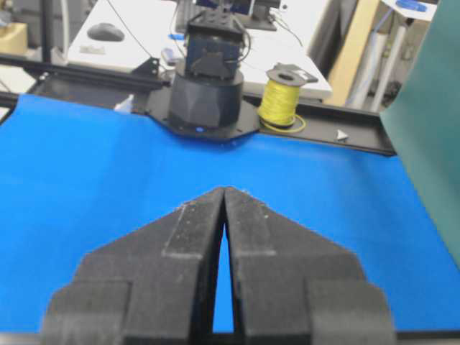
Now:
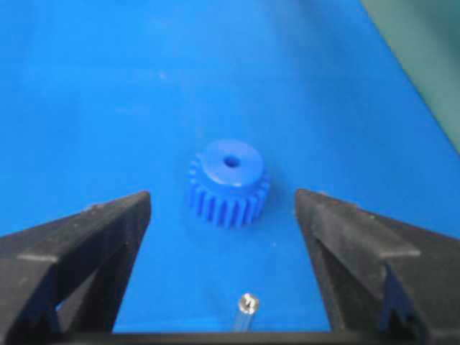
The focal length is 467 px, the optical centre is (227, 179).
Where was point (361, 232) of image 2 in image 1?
on the gripper
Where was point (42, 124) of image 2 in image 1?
hidden
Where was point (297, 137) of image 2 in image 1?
hidden
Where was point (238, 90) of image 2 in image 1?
hidden
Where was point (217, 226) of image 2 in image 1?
out of view
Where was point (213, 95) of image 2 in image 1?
hidden
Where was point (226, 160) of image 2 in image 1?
hidden
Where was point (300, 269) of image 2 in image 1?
out of view
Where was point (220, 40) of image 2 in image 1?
[292, 201]
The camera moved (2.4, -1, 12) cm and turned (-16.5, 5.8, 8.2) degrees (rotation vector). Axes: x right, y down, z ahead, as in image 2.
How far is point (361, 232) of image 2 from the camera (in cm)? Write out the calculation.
Match in image 1: it moves with the camera, so can't triangulate
Estimated depth ≈ 10.3 cm
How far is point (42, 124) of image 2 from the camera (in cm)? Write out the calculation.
Match in image 1: hidden, so can't triangulate
Estimated depth ≈ 41.6 cm
